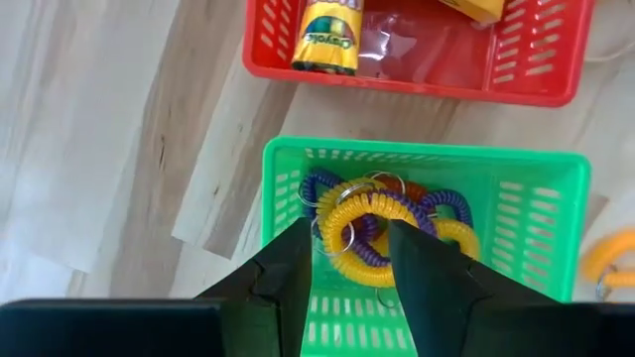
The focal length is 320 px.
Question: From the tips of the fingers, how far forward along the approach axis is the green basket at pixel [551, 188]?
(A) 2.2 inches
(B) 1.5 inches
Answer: A

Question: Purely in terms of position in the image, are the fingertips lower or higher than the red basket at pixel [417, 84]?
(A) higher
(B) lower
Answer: B

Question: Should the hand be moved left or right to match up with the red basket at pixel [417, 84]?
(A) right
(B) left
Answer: A

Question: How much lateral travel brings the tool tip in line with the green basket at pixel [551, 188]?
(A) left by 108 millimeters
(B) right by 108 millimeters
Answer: B

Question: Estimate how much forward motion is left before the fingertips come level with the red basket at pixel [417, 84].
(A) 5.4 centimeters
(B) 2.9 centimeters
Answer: A

